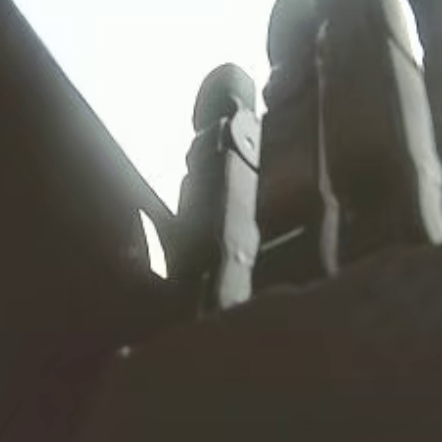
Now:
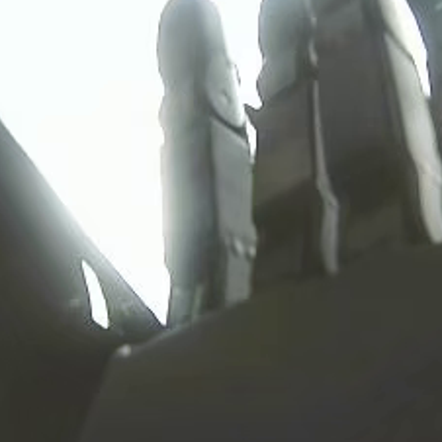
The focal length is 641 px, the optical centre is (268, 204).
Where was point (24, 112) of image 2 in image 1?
[74, 51]
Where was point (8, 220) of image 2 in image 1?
[62, 165]
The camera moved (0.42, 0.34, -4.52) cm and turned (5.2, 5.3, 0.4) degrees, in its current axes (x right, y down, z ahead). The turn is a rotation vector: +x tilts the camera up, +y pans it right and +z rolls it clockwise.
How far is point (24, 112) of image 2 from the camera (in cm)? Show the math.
Same point in image 1: (74, 51)
Lens distortion: small
Corrected for the turn = (74, 51) rotated by (-5.2, -5.3, -0.4) degrees = (10, 109)
Disparity in x = 10 - 24 = -14 px
Pixels from centre = 10 - 268 = -258 px
Depth = (focal length * move right - pixels from centre * move ahead) / disparity = (641 * 0.42 - (-258) * (-4.52)) / (-14) = (269.22 - 1166.16) / (-14) = -896.94 / (-14) = 64.1 cm
